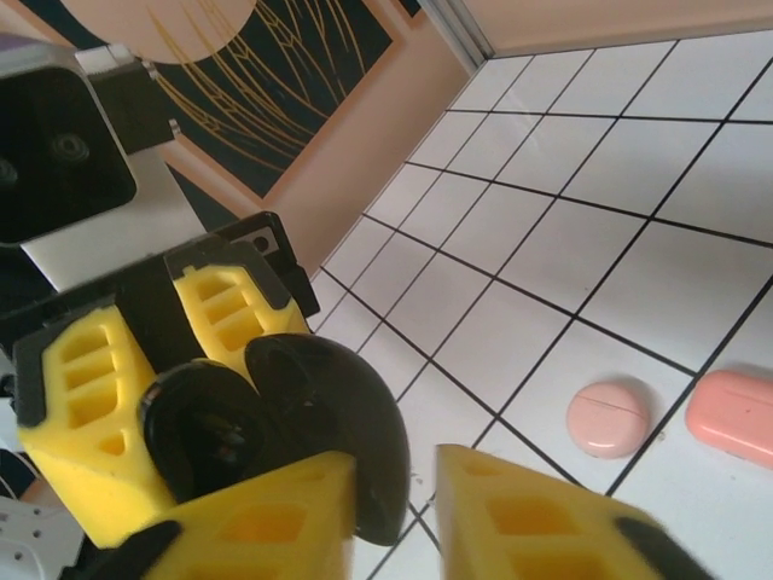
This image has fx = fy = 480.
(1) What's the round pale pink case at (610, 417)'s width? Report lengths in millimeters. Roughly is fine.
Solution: 48
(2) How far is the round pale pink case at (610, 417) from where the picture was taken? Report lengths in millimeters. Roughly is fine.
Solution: 299
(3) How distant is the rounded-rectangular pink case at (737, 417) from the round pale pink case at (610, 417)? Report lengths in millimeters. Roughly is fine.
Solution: 66
